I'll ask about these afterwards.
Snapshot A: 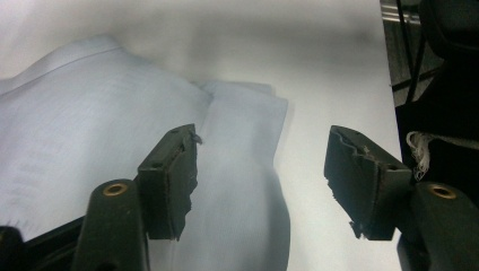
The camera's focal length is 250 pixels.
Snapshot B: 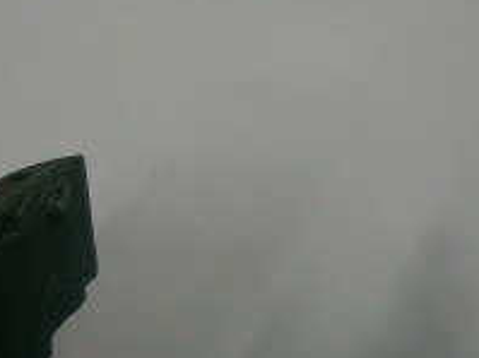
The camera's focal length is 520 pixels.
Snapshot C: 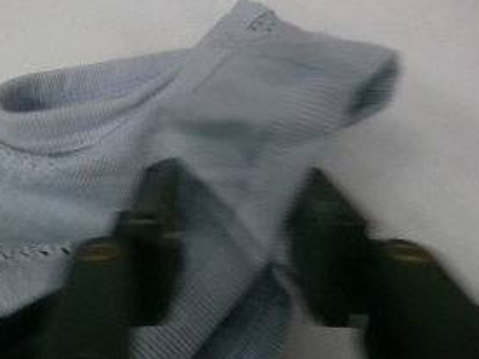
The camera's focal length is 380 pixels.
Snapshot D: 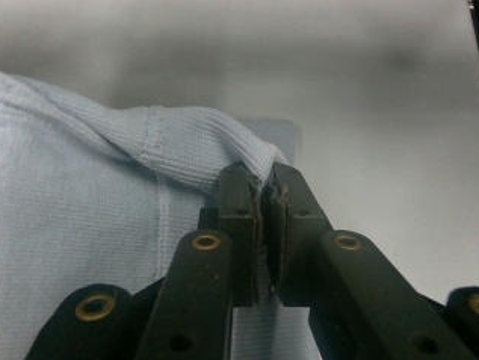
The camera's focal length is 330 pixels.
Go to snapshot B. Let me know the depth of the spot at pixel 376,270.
~0.155m
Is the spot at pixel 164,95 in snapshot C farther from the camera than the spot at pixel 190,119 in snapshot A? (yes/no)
no
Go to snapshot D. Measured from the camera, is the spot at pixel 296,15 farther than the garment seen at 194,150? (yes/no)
yes
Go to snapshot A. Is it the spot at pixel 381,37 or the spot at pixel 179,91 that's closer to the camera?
the spot at pixel 179,91
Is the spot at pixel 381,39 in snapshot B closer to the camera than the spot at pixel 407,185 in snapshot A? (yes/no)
no
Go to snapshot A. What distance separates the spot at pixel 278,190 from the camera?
~0.179m
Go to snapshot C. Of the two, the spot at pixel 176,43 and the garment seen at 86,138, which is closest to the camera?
the garment seen at 86,138
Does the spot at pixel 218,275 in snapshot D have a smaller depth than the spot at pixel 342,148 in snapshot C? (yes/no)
yes
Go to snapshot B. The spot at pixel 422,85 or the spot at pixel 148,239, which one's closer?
the spot at pixel 148,239
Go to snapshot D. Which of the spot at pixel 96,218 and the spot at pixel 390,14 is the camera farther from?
the spot at pixel 390,14
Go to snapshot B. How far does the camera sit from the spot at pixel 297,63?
~0.200m
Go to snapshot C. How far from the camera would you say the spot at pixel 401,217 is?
~0.134m
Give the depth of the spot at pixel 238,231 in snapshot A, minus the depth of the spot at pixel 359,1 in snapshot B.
-0.057m
